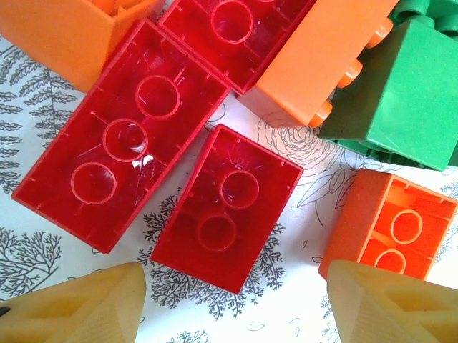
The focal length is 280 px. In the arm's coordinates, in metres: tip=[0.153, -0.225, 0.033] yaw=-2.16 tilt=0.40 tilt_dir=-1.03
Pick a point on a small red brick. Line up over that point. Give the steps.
Small red brick: pixel (225, 207)
Where the gripper would land: (234, 268)
Gap right in the picture ≈ -0.002 m
Gap up in the picture ≈ 0.021 m
Picture right, in the arm's axes = (cos(yaw), sin(yaw)) = (cos(-2.16), sin(-2.16)) = (-0.556, -0.831)
Picture up, in the arm's axes = (-sin(yaw), cos(yaw)) = (0.831, -0.556)
Move = gap right * picture right + gap up * picture up = -0.002 * (-0.556, -0.831) + 0.021 * (0.831, -0.556) = (0.019, -0.010) m
Goal = tip + move = (0.153, -0.225) + (0.019, -0.010) = (0.172, -0.235) m
Length of the move = sqrt(0.019^2 + (-0.010)^2) = 0.021 m
Already lined up (within 0.02 m)? 0.021 >= 0.02, so no
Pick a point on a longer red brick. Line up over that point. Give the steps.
Longer red brick: pixel (118, 136)
Where the gripper would land: (234, 268)
Gap right in the picture ≈ -0.037 m
Gap up in the picture ≈ 0.046 m
Picture right, in the arm's axes = (cos(yaw), sin(yaw)) = (cos(-2.16), sin(-2.16)) = (-0.556, -0.831)
Picture up, in the arm's axes = (-sin(yaw), cos(yaw)) = (0.831, -0.556)
Move = gap right * picture right + gap up * picture up = -0.037 * (-0.556, -0.831) + 0.046 * (0.831, -0.556) = (0.059, 0.005) m
Goal = tip + move = (0.153, -0.225) + (0.059, 0.005) = (0.212, -0.220) m
Length of the move = sqrt(0.059^2 + 0.005^2) = 0.059 m
Already lined up (within 0.02 m)? 0.059 >= 0.02, so no
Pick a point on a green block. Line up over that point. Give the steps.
Green block: pixel (404, 79)
Where the gripper would land: (234, 268)
Gap right in the picture ≈ 0.050 m
Gap up in the picture ≈ 0.062 m
Picture right, in the arm's axes = (cos(yaw), sin(yaw)) = (cos(-2.16), sin(-2.16)) = (-0.556, -0.831)
Picture up, in the arm's axes = (-sin(yaw), cos(yaw)) = (0.831, -0.556)
Move = gap right * picture right + gap up * picture up = 0.050 * (-0.556, -0.831) + 0.062 * (0.831, -0.556) = (0.024, -0.076) m
Goal = tip + move = (0.153, -0.225) + (0.024, -0.076) = (0.177, -0.301) m
Length of the move = sqrt(0.024^2 + (-0.076)^2) = 0.080 m
Already lined up (within 0.02 m)? 0.080 >= 0.02, so no
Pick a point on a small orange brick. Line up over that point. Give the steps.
Small orange brick: pixel (390, 229)
Where the gripper would land: (234, 268)
Gap right in the picture ≈ 0.059 m
Gap up in the picture ≈ 0.011 m
Picture right, in the arm's axes = (cos(yaw), sin(yaw)) = (cos(-2.16), sin(-2.16)) = (-0.556, -0.831)
Picture up, in the arm's axes = (-sin(yaw), cos(yaw)) = (0.831, -0.556)
Move = gap right * picture right + gap up * picture up = 0.059 * (-0.556, -0.831) + 0.011 * (0.831, -0.556) = (-0.024, -0.055) m
Goal = tip + move = (0.153, -0.225) + (-0.024, -0.055) = (0.129, -0.280) m
Length of the move = sqrt((-0.024)^2 + (-0.055)^2) = 0.060 m
Already lined up (within 0.02 m)? 0.060 >= 0.02, so no
